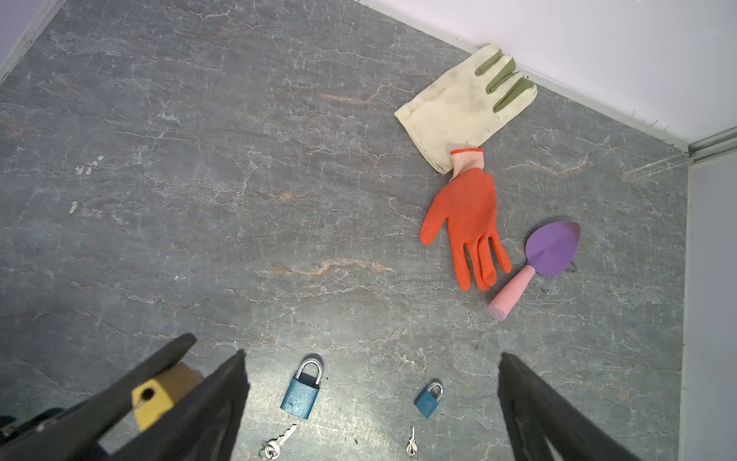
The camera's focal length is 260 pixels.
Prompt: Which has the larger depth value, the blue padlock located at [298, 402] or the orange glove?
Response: the orange glove

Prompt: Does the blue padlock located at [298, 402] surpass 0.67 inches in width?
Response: yep

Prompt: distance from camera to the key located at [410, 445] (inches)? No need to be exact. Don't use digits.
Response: thirteen inches

